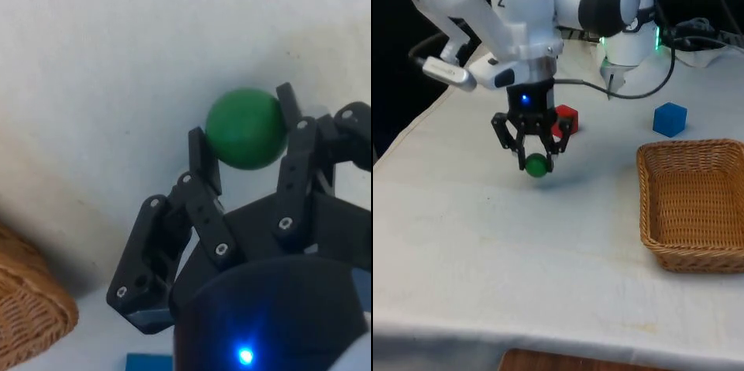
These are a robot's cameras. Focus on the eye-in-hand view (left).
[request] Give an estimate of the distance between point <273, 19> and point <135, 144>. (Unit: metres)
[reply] 0.118 m.
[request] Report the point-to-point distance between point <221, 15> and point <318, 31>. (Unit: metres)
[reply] 0.056 m.
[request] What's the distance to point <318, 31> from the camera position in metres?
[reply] 0.273 m.
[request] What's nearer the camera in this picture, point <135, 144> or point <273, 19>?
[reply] Point <273, 19>.
